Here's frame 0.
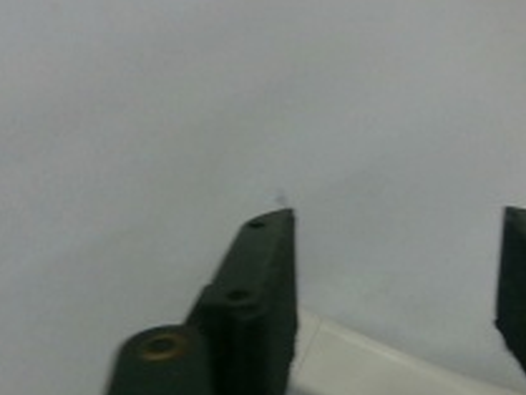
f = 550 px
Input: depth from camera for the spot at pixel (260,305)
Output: Roughly 7.4 centimetres from the viewpoint.
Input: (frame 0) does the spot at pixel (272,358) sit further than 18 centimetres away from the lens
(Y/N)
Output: N
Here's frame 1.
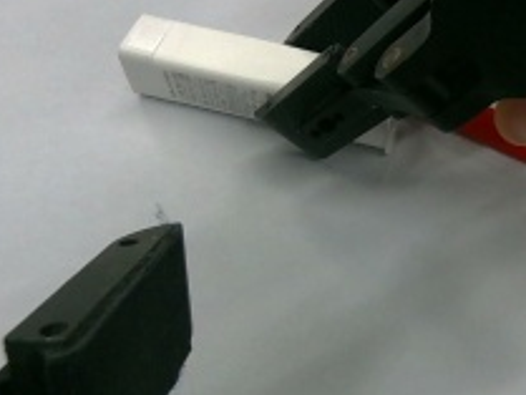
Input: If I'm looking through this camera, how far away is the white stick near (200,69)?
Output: Close to 17.4 centimetres.
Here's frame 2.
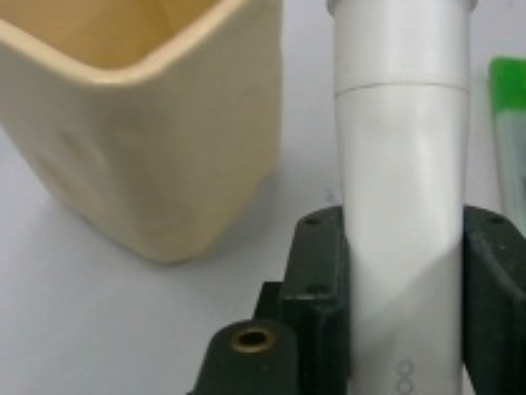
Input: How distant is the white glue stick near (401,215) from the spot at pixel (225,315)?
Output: Close to 15.7 centimetres.
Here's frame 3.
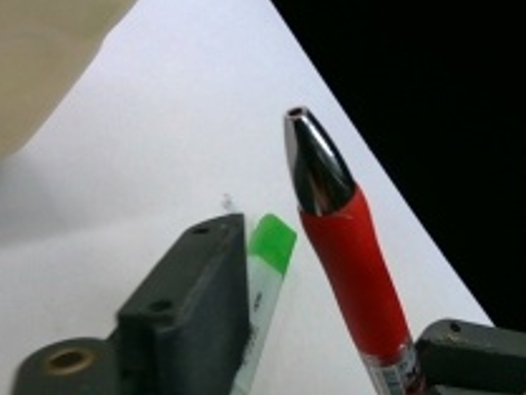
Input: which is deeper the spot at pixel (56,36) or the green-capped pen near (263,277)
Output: I think the green-capped pen near (263,277).
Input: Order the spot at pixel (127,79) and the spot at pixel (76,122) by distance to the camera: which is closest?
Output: That's the spot at pixel (76,122).
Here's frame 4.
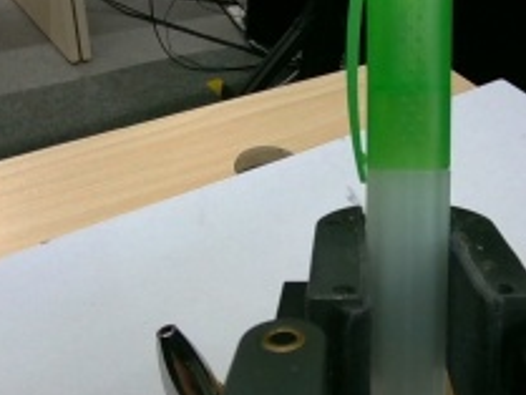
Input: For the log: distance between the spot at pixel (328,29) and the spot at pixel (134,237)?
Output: About 120.6 centimetres, straight-line.
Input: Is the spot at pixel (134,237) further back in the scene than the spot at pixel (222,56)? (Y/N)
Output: N
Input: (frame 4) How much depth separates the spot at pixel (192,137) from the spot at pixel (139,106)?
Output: Looks like 118.0 centimetres.
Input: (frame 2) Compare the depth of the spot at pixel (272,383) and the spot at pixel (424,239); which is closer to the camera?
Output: The spot at pixel (272,383) is nearer the lens.
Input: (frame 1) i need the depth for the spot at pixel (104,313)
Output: 7.3 centimetres from the camera.
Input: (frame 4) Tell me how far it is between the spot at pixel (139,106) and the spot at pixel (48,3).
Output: I get 39.9 centimetres.
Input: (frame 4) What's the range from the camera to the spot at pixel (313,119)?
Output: Roughly 43.6 centimetres.
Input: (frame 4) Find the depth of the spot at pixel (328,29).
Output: The camera is 139.6 centimetres from the spot at pixel (328,29).
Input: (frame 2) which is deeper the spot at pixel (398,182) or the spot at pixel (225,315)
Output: I think the spot at pixel (225,315).
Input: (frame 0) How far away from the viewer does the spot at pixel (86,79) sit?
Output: Estimated at 19.2 centimetres.
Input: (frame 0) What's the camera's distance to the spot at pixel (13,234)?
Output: Around 17.9 centimetres.
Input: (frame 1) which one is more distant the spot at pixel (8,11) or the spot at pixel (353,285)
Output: I think the spot at pixel (8,11).
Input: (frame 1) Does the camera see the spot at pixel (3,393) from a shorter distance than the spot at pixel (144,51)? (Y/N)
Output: Y
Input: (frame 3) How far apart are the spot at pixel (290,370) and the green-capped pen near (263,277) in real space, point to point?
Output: About 5.0 centimetres.
